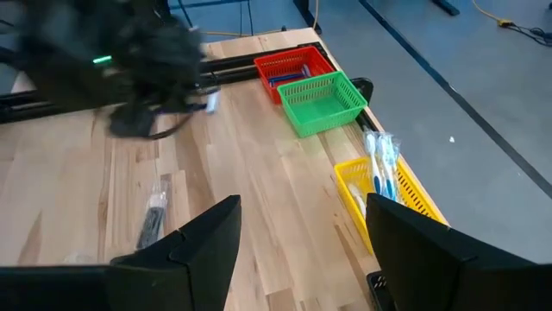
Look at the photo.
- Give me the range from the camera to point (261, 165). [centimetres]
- ~52.7 centimetres.
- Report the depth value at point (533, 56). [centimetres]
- ~226.1 centimetres.
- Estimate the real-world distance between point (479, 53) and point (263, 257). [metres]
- ~2.697 metres.
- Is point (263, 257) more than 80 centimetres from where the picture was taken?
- No.
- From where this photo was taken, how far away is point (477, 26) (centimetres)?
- ~254.8 centimetres.
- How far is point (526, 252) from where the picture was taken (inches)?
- ~50.6 inches.
